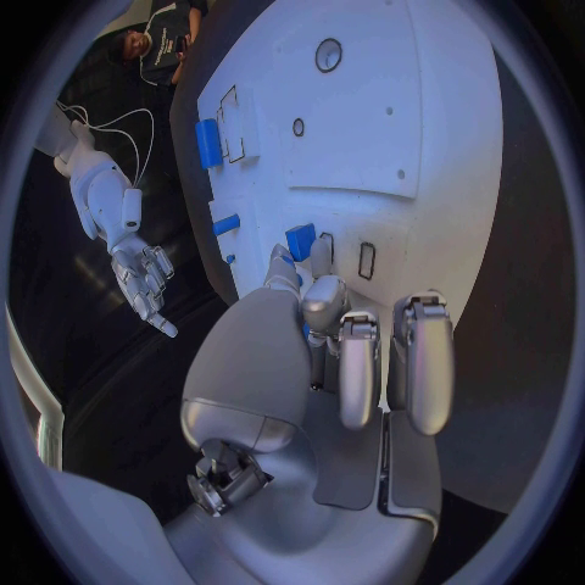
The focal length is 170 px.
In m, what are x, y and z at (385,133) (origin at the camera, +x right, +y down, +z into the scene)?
(0.052, -0.073, 0.070)

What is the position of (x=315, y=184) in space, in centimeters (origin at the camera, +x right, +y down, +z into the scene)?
(1.6, -6.8, 12.1)

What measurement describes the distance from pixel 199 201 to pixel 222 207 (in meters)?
0.214

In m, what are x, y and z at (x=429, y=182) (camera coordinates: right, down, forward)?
(0.078, -0.052, 0.070)

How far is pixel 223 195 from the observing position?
25.3 centimetres

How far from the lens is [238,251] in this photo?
0.878ft

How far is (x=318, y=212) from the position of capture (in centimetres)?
13.1

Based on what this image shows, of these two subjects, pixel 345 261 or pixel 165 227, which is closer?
pixel 345 261

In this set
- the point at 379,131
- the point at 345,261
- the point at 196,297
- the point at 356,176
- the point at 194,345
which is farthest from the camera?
the point at 196,297

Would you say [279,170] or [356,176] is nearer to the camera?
[356,176]

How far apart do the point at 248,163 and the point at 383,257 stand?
0.174 meters

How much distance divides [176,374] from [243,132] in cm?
93.3

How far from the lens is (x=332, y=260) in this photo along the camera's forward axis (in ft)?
0.461

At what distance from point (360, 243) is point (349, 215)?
18 mm

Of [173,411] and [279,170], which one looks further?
[173,411]

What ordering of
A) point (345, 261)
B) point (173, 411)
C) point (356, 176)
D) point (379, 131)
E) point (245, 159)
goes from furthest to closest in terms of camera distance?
point (173, 411)
point (245, 159)
point (345, 261)
point (356, 176)
point (379, 131)

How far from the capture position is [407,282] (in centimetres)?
10.5

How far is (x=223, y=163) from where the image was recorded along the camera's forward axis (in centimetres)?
21.5

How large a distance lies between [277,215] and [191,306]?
119.0 centimetres

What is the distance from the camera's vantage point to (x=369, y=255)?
11.3cm

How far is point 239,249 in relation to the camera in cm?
26.2

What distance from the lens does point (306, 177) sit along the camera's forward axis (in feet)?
0.404

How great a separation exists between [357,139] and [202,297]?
1.323 meters
